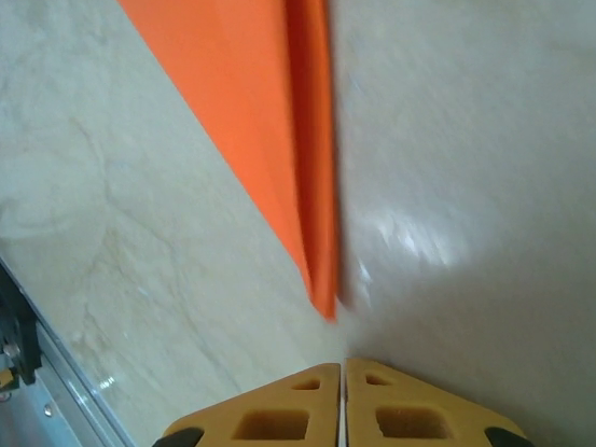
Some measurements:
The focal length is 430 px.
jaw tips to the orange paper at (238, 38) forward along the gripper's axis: 0.030 m
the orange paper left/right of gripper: Left
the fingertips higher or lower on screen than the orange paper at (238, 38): Lower
